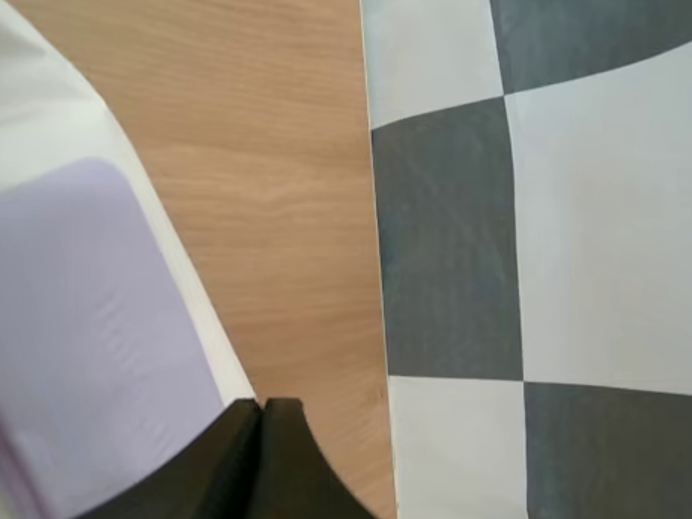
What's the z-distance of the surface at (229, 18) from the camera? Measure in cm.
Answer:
29.2 cm
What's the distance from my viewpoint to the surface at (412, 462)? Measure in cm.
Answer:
35.2 cm
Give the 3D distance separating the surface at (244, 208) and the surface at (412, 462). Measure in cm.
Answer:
18.4 cm
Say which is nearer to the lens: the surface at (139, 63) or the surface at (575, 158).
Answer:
the surface at (139, 63)
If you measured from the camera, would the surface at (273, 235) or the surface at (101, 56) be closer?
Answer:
the surface at (101, 56)
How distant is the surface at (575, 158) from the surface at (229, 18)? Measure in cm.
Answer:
18.7 cm
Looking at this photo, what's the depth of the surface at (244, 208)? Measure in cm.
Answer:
29.1 cm
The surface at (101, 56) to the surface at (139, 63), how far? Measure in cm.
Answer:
1.7 cm
